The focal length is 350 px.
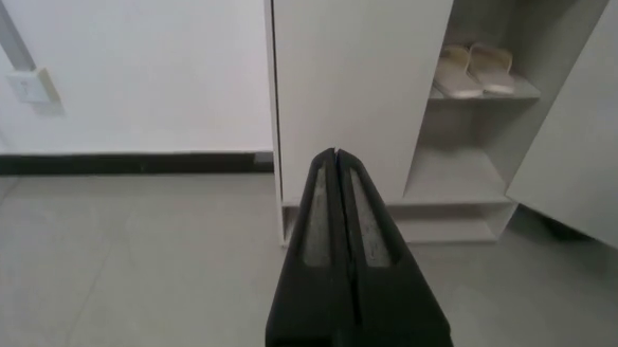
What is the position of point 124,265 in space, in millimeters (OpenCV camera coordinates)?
(-389, 192, 725)

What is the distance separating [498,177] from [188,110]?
70.2 centimetres

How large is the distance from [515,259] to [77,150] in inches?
41.67

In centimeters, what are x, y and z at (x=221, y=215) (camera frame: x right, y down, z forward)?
(-20.7, 9.8, 81.8)

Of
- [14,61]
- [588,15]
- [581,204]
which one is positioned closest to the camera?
[588,15]

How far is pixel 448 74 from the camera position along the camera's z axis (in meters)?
0.624

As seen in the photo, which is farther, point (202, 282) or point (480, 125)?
point (480, 125)

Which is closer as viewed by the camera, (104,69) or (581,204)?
(581,204)

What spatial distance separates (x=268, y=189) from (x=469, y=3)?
594 mm

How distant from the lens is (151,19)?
0.679 m

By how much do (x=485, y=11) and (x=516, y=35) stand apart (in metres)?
0.080

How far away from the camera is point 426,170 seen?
756 mm

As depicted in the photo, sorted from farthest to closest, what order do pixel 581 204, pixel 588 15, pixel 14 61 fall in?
pixel 14 61 → pixel 581 204 → pixel 588 15

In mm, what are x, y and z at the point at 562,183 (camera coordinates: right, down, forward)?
(445, 18, 611)

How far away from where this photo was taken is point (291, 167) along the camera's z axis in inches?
23.44

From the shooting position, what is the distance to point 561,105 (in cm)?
54.9

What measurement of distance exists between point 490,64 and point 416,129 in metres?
0.227

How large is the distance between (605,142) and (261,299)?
25.12 inches

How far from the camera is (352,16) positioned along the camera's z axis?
0.445 m

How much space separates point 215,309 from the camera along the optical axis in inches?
25.95

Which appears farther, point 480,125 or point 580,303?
point 480,125

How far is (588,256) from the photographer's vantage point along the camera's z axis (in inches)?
29.86

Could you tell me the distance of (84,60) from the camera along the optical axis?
72.5 cm
